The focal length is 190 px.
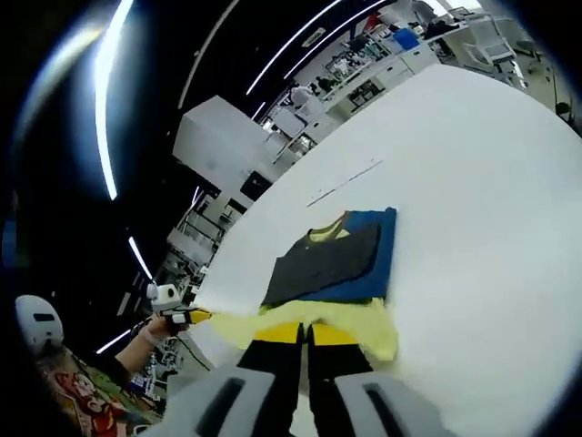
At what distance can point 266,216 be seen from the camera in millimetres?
1030

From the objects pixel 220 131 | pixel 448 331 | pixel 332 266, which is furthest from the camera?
pixel 220 131

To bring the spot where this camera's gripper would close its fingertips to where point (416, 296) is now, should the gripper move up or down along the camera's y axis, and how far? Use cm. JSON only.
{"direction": "down", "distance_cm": 2.5}

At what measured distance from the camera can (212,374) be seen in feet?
0.166

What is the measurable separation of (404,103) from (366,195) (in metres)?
0.467

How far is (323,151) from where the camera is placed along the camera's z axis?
3.027 feet

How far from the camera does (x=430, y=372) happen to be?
4.95 inches

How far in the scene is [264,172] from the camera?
283.2 centimetres

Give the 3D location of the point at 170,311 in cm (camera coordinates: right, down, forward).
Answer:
(-30.9, 18.7, 34.3)

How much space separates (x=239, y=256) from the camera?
100.6cm

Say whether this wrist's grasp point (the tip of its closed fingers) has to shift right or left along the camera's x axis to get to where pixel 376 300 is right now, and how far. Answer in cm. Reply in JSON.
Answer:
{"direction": "right", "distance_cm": 8.9}

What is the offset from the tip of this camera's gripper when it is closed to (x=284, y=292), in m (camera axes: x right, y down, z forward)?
(-0.052, 0.080, 0.281)

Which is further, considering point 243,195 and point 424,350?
point 243,195

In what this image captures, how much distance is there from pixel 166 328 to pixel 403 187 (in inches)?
24.67

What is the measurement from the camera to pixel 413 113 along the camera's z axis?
0.434 m

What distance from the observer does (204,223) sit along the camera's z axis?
18.576 feet

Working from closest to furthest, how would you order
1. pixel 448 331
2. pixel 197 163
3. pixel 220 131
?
pixel 448 331
pixel 220 131
pixel 197 163

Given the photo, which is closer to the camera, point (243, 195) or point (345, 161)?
point (345, 161)

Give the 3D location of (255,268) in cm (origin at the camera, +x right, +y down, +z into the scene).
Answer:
(-17.4, 13.6, 69.4)

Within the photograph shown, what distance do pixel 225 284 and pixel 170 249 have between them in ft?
18.462

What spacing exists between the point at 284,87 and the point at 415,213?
6363 millimetres

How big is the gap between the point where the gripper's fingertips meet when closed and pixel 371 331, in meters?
0.125

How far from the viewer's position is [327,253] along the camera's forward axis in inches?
15.07

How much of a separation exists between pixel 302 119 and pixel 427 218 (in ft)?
7.925

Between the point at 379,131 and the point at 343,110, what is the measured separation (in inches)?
95.70

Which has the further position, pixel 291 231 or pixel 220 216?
pixel 220 216

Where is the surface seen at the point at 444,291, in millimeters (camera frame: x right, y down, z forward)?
(167, 71, 172)
